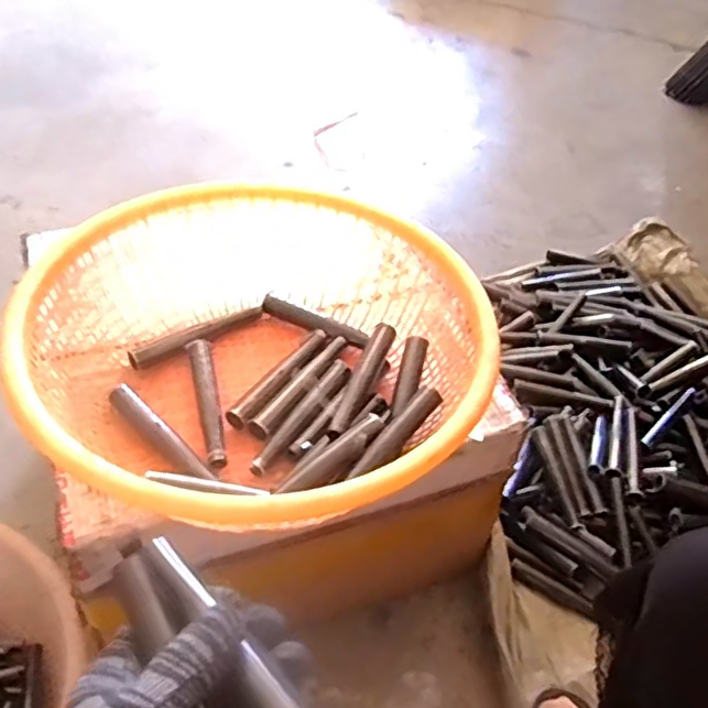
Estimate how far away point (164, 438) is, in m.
0.64
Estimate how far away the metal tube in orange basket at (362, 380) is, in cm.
68.3
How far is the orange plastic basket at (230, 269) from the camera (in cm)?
65.5
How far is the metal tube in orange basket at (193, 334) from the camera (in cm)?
73.8
